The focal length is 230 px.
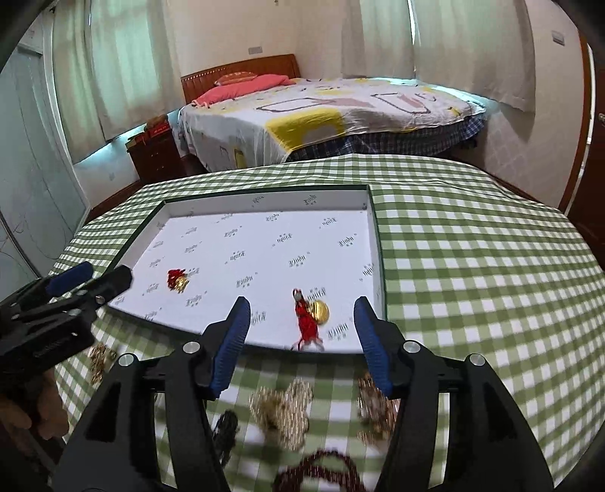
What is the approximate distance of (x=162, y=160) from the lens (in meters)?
1.747

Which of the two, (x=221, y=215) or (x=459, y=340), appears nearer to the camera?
(x=459, y=340)

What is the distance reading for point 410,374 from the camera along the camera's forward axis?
63 millimetres

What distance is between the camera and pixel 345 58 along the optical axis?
5.184 ft

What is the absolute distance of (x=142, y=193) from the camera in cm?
54.9

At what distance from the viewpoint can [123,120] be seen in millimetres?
1497

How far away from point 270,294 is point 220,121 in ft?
2.617

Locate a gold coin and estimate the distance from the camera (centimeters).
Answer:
(316,312), 18.9 centimeters

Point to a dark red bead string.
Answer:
[321,471]

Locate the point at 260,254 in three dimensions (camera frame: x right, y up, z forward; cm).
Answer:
(-4.8, -1.2, 26.1)

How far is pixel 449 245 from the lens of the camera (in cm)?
23.3

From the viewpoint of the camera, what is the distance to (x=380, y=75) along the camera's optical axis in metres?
1.412

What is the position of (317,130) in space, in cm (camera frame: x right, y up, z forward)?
(3.6, 29.0, 54.5)

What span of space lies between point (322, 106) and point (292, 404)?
687 millimetres

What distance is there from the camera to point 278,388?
15.2 centimetres

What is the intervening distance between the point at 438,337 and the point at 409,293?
53mm

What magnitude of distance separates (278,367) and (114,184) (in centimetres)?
266.9

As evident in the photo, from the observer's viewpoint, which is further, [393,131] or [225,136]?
[225,136]

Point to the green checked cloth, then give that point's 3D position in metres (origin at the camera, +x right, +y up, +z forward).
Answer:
(473,265), at (0.188, -0.024, 0.207)

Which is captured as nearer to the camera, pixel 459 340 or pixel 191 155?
pixel 459 340
